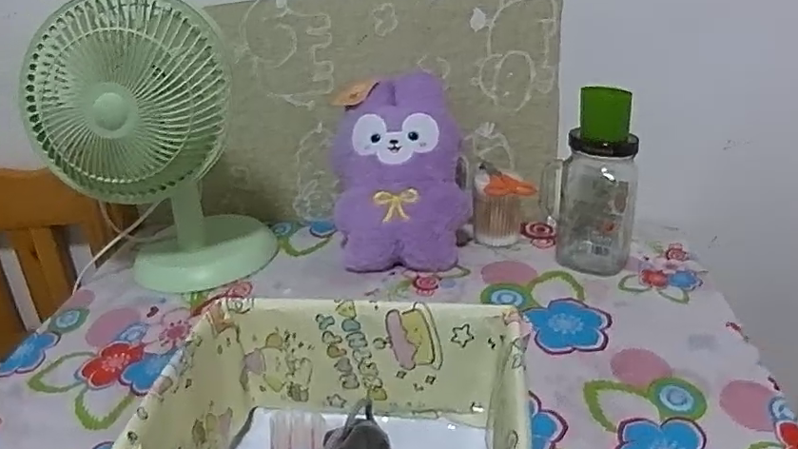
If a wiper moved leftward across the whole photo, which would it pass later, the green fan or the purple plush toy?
the green fan
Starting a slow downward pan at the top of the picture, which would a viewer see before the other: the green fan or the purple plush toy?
the green fan
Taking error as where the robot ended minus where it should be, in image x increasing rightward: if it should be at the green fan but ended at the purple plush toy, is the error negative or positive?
positive
